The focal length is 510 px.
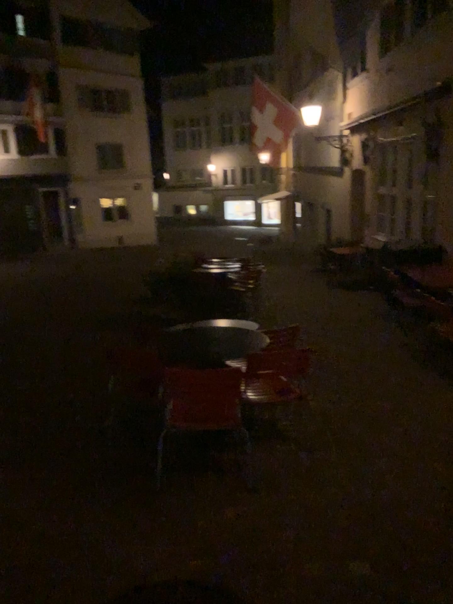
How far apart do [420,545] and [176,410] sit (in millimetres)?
1432

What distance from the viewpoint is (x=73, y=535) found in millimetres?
2463

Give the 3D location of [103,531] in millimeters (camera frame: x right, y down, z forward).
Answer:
(-600, 1161, 2494)

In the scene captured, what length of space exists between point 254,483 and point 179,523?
55 cm

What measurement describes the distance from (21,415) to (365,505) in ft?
8.66

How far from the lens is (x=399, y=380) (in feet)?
14.9

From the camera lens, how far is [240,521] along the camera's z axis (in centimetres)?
256

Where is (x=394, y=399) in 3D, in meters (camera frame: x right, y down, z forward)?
(1.37, 0.84, 4.11)

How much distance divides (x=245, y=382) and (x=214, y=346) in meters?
0.29

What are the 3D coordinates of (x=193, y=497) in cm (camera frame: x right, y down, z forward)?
(-18, 111, 279)

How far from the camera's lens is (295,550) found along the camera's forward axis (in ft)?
7.68

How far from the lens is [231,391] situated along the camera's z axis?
2984 mm

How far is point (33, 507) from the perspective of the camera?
2.71 metres

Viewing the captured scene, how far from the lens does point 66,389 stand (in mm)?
4457

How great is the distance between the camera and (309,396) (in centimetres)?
426

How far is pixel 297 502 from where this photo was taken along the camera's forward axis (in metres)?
2.72
